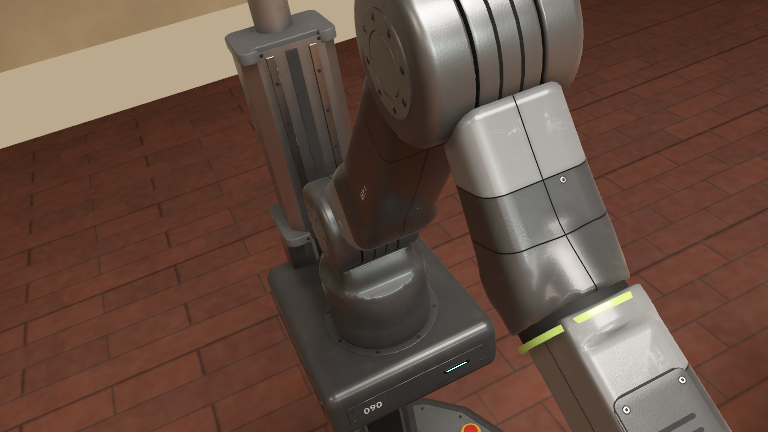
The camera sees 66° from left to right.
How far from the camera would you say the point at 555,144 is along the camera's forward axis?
1.023 feet

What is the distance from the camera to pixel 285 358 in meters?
2.032

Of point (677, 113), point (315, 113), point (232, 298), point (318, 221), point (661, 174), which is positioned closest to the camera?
point (318, 221)

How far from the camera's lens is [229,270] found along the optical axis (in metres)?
2.432

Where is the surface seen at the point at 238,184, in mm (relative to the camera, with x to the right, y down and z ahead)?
(-717, -155, 2928)

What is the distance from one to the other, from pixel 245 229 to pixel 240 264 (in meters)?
0.231

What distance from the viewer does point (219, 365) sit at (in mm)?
2049

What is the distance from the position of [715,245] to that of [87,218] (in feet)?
8.992

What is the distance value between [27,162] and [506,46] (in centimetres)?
378.7

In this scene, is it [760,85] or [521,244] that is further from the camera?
[760,85]

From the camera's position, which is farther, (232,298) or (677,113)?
(677,113)

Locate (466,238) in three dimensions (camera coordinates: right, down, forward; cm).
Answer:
(33.1, 9.0, 238.1)

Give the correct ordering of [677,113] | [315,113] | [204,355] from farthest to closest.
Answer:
[677,113] > [204,355] > [315,113]

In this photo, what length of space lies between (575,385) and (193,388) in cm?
189.8

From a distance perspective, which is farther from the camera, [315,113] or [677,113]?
[677,113]

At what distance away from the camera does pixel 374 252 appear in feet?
2.378

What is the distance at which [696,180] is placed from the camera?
2.461 m

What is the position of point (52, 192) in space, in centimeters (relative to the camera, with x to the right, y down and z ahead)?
(-174.1, -12.3, 312.0)

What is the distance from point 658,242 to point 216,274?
5.657ft

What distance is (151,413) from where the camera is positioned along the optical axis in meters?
1.932

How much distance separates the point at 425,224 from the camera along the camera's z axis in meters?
0.612

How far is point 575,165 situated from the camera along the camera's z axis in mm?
314

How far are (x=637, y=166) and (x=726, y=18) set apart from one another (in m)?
1.719
